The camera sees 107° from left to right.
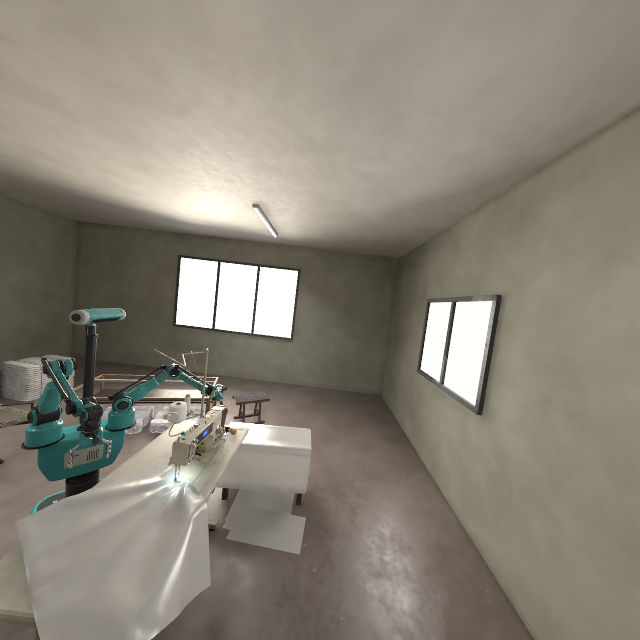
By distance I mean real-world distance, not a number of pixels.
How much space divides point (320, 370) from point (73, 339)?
219.16 inches

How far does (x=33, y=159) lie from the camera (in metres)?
2.516

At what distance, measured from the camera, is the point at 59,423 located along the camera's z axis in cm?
143.3

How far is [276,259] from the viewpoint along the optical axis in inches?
198.02

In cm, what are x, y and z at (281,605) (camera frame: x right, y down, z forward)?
(-23.1, 171.1, 140.3)

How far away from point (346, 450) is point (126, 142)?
3.905m

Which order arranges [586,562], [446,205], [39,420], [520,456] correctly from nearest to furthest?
[586,562] < [39,420] < [520,456] < [446,205]

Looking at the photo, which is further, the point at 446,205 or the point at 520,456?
the point at 446,205

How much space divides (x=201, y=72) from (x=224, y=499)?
3057 millimetres

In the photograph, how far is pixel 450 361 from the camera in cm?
259.1

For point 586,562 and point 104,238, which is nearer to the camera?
point 586,562

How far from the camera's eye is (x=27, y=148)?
2.303 meters

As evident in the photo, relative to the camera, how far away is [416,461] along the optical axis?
295.2cm

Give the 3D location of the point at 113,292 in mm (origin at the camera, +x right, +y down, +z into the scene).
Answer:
(-4544, -605, 5152)

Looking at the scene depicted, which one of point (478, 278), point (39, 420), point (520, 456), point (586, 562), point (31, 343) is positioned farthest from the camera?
point (31, 343)

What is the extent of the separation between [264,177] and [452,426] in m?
3.173

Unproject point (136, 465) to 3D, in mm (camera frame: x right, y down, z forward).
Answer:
(-1069, 848, 1364)

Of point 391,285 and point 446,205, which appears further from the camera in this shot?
point 391,285

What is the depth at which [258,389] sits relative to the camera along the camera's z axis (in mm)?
4666

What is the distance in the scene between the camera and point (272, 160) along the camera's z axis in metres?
2.021

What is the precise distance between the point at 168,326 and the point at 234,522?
448.4 cm

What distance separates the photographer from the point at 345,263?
5003 mm

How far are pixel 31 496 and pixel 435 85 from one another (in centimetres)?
400.2
